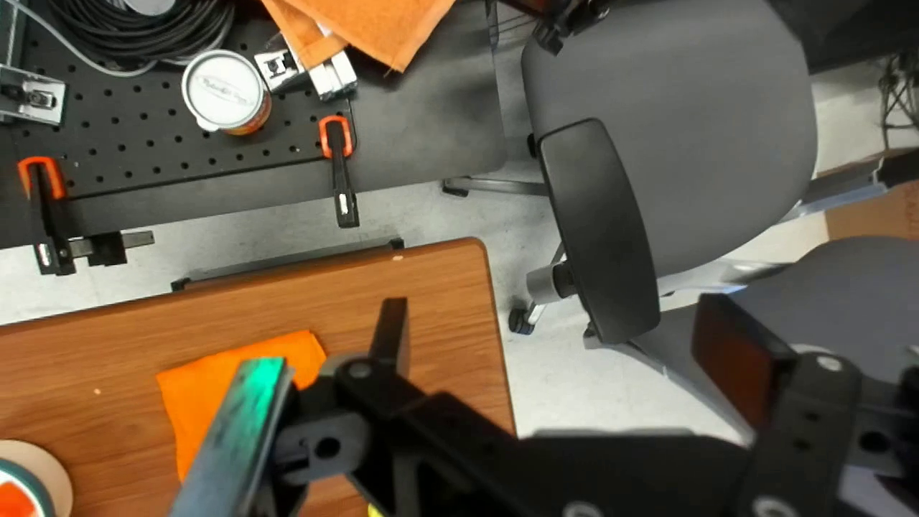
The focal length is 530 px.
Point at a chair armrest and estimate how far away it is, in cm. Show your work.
Location: (599, 230)
Edge pixels: (573, 125), (626, 340)
Span in pixels = √((626 - 573)² + (340 - 125)²) = 221 px
Physical span ≈ 23.9 cm
Depth = focal length · physical span / span in pixels = 530 · 23.9 / 221 = 57.3 cm
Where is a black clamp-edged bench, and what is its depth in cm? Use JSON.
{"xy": [166, 144], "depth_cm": 50.1}
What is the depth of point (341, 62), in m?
0.492
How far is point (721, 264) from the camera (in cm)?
98.2
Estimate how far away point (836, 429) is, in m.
0.089
